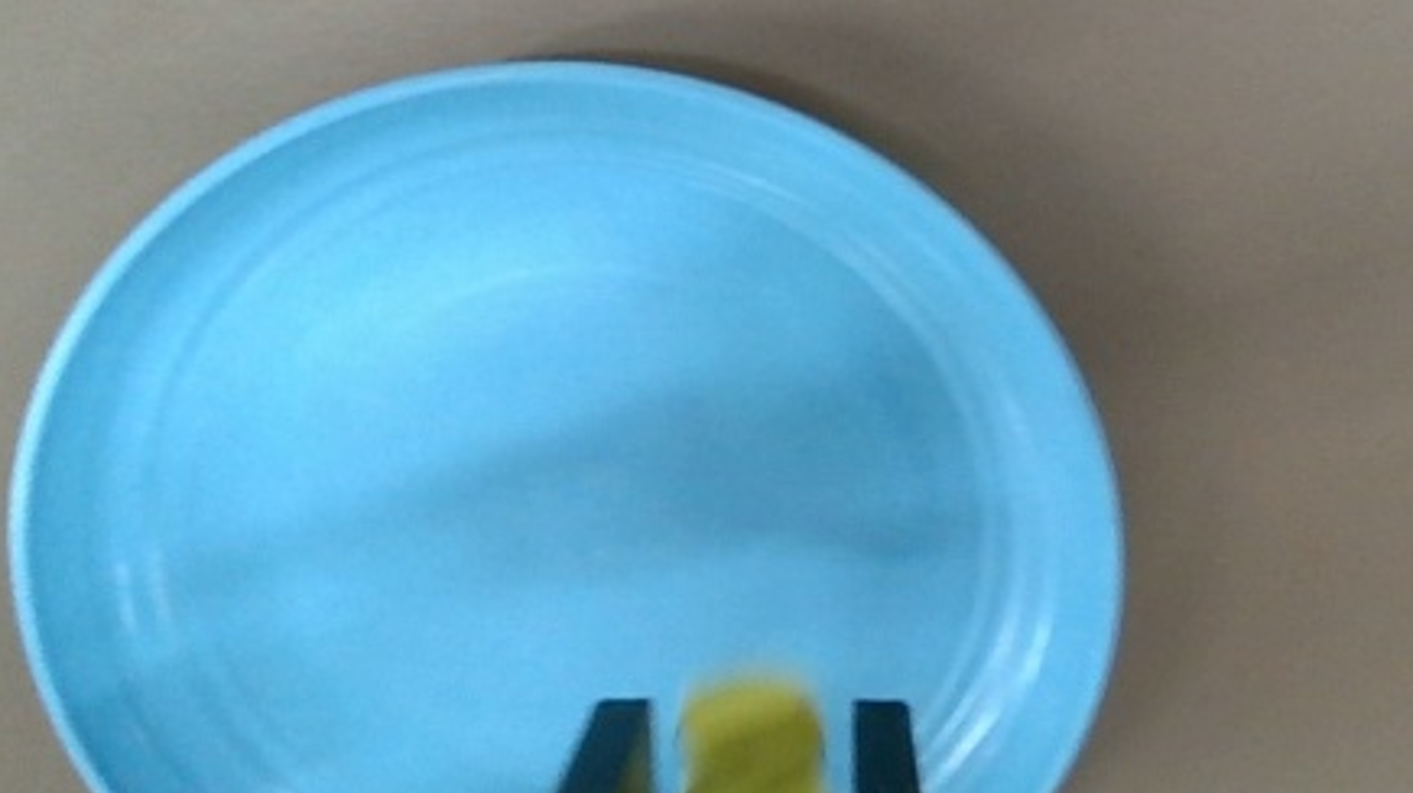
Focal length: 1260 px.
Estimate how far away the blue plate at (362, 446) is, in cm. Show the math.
Physical size ~ 19.3 cm
Opposite edges: (51, 356), (1100, 701)
Size in the image = sqrt((1100 - 51)**2 + (701 - 356)**2) = 1104 px
Depth = focal length * physical size / size in the image = 1260 * 19.3 / 1104 = 22.0 cm
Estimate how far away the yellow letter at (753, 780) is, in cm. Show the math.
Physical size ~ 2.5 cm
Opposite edges: (683, 780), (823, 780)
Size in the image = 823 - 683 = 140 px
Depth = focal length * physical size / size in the image = 1260 * 2.5 / 140 = 22.5 cm
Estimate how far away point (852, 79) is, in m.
0.224
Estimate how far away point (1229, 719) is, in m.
0.269
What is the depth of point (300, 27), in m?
0.215
